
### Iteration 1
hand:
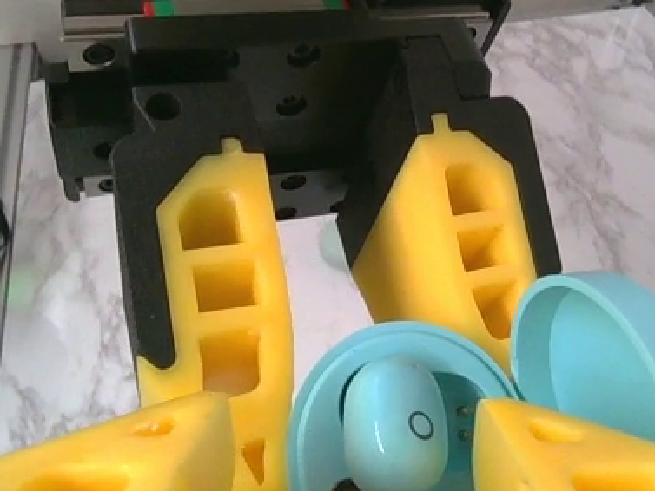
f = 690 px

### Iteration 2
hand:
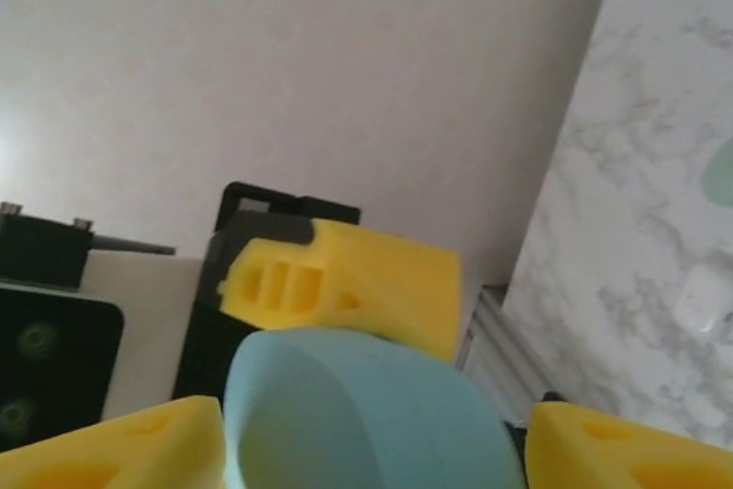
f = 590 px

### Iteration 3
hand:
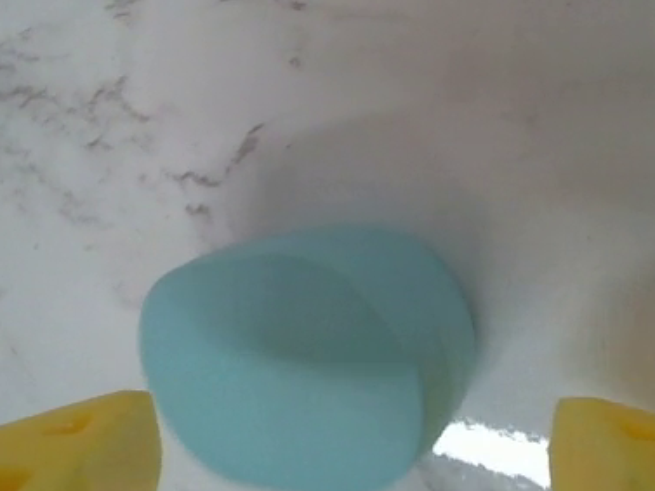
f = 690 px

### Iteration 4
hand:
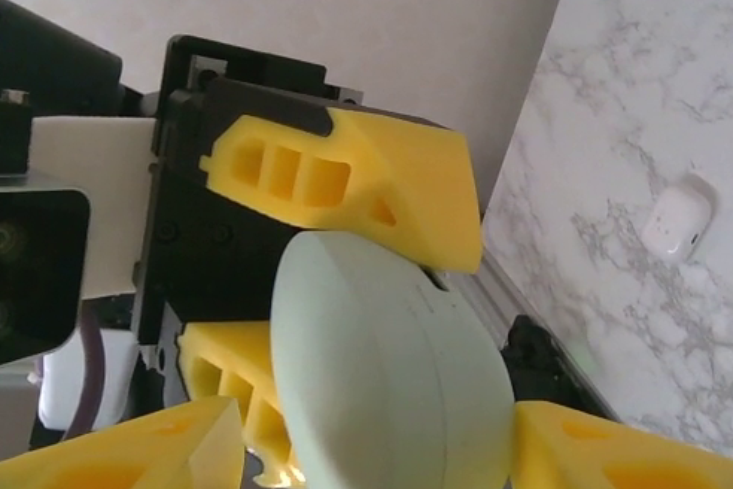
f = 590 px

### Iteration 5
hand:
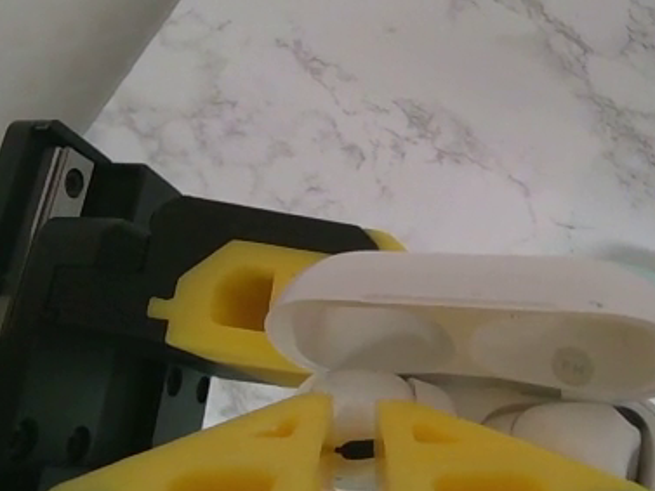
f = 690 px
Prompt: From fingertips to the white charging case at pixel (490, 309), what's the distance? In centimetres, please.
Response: Estimated at 2.4 centimetres.

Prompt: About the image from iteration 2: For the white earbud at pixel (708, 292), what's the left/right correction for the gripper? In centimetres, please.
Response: That's 25.8 centimetres to the right.

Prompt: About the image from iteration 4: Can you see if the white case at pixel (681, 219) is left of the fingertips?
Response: No

